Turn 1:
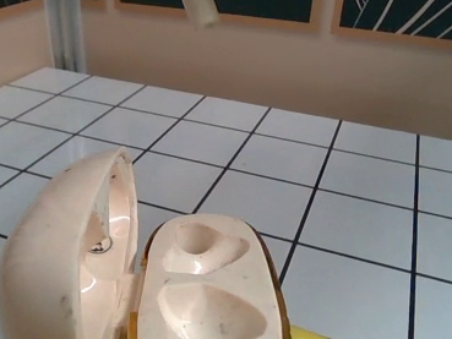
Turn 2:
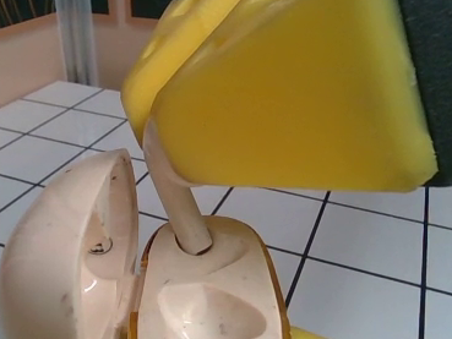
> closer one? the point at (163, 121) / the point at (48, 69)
Of the point at (163, 121) and the point at (48, 69), the lower depth value goes to the point at (163, 121).
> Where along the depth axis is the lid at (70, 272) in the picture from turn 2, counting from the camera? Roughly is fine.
The lid at (70, 272) in the picture from turn 2 has a depth from the camera of 6cm.
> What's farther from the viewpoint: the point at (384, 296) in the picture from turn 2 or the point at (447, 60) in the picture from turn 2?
Of the two, the point at (384, 296) in the picture from turn 2 and the point at (447, 60) in the picture from turn 2, the farther is the point at (384, 296) in the picture from turn 2.
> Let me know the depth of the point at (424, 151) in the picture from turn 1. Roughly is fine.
Measured from the camera, the point at (424, 151) in the picture from turn 1 is 61cm away.
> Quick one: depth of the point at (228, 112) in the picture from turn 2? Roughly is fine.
Along the camera's viewing axis, the point at (228, 112) in the picture from turn 2 is 7cm out.
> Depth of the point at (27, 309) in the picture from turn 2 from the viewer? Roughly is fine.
The depth of the point at (27, 309) in the picture from turn 2 is 6cm.
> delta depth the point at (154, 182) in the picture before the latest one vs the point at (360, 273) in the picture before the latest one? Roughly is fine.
The extra depth of the point at (154, 182) in the picture before the latest one over the point at (360, 273) in the picture before the latest one is 10cm.
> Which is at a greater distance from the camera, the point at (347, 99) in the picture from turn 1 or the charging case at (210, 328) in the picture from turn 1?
Of the two, the point at (347, 99) in the picture from turn 1 and the charging case at (210, 328) in the picture from turn 1, the farther is the point at (347, 99) in the picture from turn 1.
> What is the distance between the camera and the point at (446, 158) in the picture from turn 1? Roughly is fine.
The point at (446, 158) in the picture from turn 1 lies at roughly 60cm from the camera.
